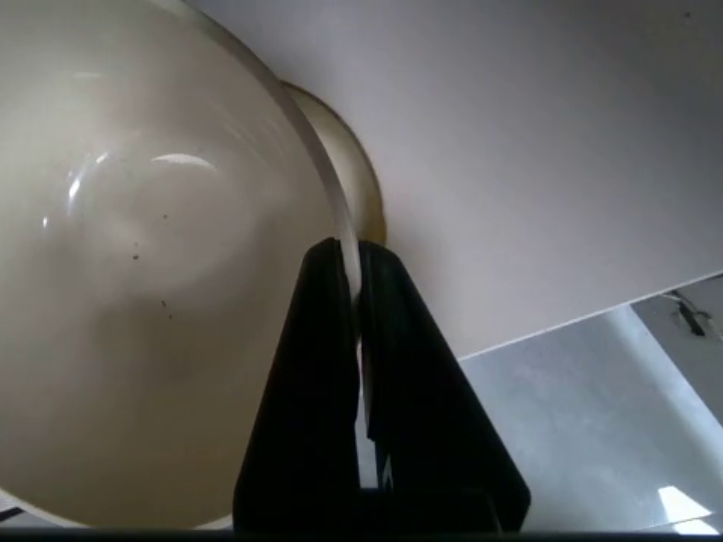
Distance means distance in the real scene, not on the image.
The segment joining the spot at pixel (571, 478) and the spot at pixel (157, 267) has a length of 539 mm.
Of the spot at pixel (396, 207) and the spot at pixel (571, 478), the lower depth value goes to the spot at pixel (396, 207).
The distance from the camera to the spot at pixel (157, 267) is 178 mm.
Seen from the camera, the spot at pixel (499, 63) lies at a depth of 213 mm.
